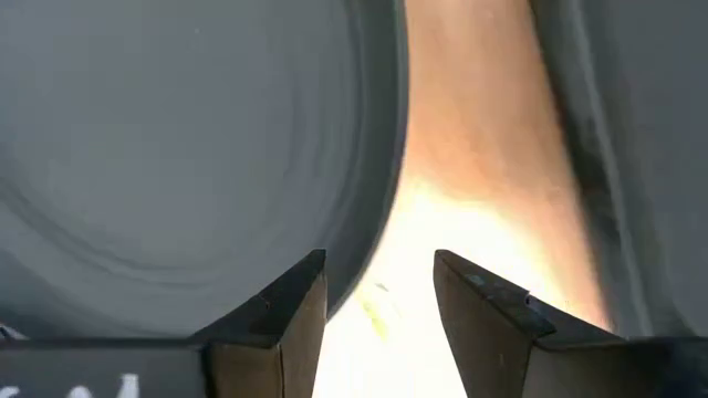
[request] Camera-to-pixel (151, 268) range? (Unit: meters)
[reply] 0.173 meters
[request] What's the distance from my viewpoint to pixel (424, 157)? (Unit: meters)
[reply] 0.124 meters
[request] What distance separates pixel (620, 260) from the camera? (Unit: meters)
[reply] 0.117 meters
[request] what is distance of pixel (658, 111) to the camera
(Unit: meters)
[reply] 0.100 meters
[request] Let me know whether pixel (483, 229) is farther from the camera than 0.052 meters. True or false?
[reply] true
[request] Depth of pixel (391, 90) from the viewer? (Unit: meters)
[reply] 0.118 meters
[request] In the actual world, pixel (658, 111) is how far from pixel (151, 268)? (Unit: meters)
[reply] 0.207 meters
